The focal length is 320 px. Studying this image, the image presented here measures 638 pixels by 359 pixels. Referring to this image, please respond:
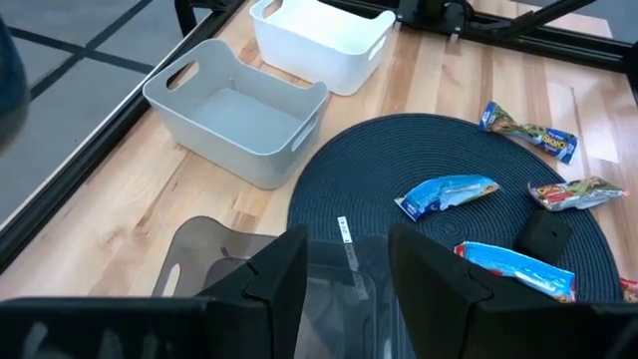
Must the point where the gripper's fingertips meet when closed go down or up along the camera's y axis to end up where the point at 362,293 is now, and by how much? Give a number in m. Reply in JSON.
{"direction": "down", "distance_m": 0.095}

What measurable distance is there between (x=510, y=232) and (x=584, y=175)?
0.539 feet

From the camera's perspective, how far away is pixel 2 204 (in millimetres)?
1272

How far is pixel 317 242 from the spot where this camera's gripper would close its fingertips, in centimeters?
25.7

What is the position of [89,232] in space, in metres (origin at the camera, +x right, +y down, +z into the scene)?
(-0.258, 0.056, 0.354)

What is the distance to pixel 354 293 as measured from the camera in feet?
1.088

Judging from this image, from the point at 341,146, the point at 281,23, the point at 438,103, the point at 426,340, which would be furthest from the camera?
the point at 281,23

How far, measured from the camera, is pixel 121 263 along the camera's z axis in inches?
13.25

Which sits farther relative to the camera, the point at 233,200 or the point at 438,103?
the point at 438,103

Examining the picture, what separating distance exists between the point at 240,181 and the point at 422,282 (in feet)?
1.140

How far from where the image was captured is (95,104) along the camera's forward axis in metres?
1.600

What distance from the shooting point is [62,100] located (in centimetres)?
160.5

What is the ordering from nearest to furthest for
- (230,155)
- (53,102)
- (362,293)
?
(362,293)
(230,155)
(53,102)

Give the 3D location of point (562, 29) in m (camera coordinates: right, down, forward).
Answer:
(0.466, -0.297, 0.618)

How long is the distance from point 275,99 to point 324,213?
0.612 feet

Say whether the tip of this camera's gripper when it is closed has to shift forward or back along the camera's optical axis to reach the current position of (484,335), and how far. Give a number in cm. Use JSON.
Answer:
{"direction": "back", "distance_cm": 5.4}

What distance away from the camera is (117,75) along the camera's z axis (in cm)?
172.6

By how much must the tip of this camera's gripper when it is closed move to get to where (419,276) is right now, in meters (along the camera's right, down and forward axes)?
(0.014, 0.004, -0.030)

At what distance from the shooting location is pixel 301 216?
14.89 inches

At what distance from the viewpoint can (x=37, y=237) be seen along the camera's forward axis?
0.347 m

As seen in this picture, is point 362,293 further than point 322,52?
No

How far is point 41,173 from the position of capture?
1.362m

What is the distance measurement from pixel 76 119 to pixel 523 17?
1.825 metres

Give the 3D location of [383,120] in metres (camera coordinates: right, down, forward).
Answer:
(0.090, -0.092, 0.474)

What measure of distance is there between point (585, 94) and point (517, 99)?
0.130m

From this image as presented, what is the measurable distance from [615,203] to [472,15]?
1.350 feet
